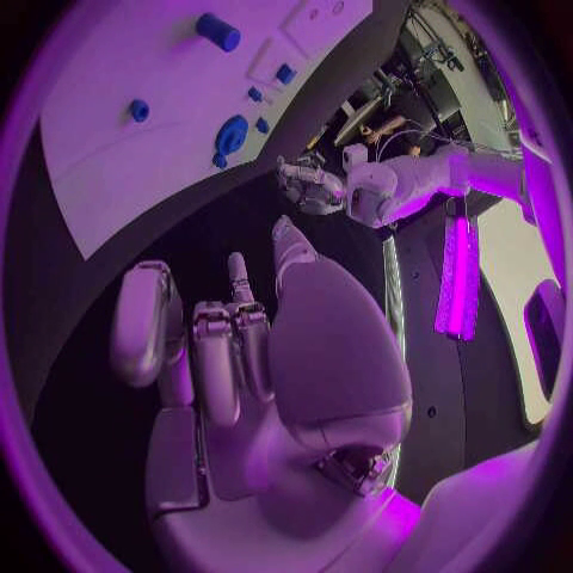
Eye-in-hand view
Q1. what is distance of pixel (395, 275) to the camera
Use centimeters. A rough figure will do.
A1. 197

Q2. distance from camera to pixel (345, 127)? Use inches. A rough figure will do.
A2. 47

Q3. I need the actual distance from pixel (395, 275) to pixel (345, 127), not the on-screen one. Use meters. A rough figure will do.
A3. 1.68

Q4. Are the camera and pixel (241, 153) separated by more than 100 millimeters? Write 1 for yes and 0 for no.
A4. 1

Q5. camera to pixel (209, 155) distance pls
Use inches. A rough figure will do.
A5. 9

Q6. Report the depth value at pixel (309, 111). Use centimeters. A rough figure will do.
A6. 36

